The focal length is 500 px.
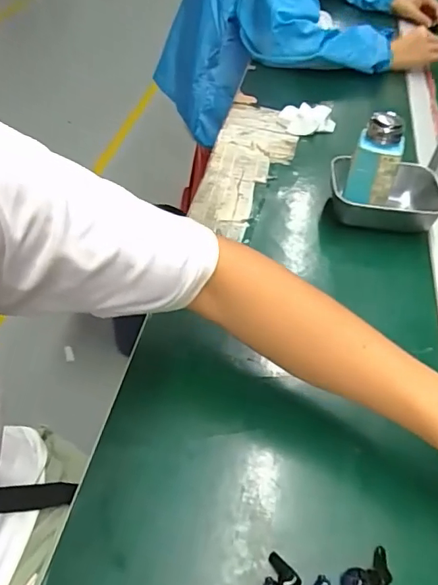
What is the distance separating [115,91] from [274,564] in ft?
5.337

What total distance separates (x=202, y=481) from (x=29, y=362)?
3.485 ft

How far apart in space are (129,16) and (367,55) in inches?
36.85

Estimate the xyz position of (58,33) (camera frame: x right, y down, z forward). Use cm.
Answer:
(-53.5, -86.4, 163.4)

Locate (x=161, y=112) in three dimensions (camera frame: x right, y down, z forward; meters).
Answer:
(-0.183, -0.573, 1.577)

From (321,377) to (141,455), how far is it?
0.518ft

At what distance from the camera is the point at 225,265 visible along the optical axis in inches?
15.49

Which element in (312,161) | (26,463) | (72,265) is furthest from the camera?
(312,161)

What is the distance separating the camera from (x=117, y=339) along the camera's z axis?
1.351 m

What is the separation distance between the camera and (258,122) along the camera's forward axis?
0.792 metres

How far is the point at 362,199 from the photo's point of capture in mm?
608

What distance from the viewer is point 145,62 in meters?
1.563

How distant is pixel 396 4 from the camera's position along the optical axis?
1170 mm

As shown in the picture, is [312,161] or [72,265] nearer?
[72,265]

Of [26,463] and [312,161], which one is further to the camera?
[312,161]

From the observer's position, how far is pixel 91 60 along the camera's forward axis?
1.638 meters

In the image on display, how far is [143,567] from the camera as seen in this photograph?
1.184 ft

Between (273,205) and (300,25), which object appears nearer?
(273,205)

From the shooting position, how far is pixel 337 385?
39.8 centimetres

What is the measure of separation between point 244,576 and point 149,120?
1.479 m

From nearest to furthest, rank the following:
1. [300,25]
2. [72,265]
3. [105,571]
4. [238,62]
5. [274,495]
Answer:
[72,265] < [105,571] < [274,495] < [300,25] < [238,62]

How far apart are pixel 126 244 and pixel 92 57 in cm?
154.2

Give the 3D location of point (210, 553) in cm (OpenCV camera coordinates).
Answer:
(-0.6, 18.8, 37.1)
